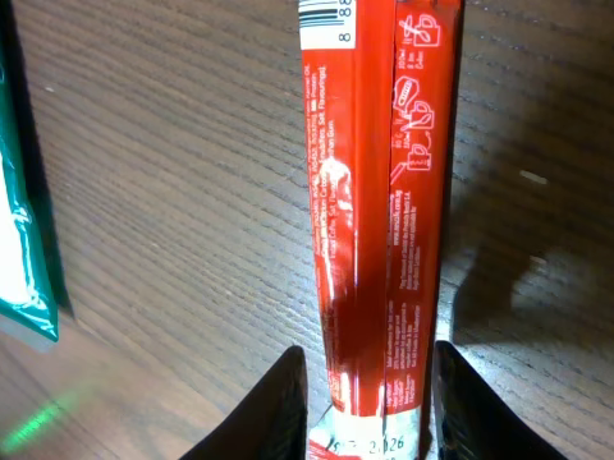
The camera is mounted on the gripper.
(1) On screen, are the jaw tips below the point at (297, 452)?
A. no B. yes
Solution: A
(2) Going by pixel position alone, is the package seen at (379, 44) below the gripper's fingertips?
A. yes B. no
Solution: B
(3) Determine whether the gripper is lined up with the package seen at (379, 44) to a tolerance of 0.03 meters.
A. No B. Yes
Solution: A
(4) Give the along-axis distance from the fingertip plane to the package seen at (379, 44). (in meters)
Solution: 0.006 meters
